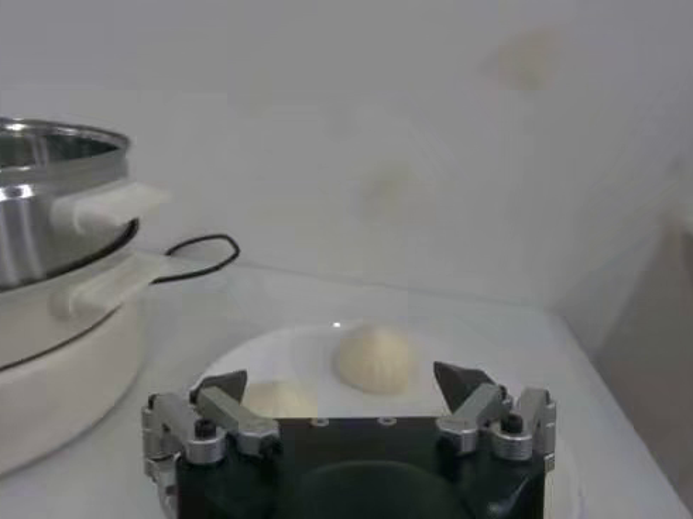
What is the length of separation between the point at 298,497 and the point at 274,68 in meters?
0.57

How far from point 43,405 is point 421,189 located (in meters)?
0.49

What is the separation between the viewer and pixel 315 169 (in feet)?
2.09

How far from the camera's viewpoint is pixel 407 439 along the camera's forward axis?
15.4 centimetres

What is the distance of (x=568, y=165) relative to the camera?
1.985ft

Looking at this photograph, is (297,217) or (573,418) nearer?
(573,418)

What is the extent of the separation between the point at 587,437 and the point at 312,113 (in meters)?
0.48

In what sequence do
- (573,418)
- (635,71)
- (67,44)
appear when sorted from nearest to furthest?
(573,418) → (635,71) → (67,44)

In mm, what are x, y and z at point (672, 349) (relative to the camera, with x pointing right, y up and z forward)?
(461, -127, 677)

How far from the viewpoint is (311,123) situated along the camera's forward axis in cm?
61.5

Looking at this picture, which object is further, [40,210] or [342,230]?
[342,230]

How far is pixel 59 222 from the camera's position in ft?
0.93

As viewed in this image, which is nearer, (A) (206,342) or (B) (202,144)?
(A) (206,342)

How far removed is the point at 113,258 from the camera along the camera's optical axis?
34.1 cm

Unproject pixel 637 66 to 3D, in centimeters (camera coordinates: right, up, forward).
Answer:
(33.7, 22.4, 55.9)

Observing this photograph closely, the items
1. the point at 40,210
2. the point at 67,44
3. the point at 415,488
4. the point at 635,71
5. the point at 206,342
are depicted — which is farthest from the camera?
the point at 67,44

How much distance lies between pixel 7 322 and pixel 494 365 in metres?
0.46

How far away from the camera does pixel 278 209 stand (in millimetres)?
662

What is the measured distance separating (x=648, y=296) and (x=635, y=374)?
0.411 feet

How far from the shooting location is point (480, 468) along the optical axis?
0.466ft

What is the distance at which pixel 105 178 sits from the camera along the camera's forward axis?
0.33 meters

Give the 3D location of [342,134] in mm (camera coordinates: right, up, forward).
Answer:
(-7, 164, 616)

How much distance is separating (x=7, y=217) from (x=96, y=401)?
0.17 metres
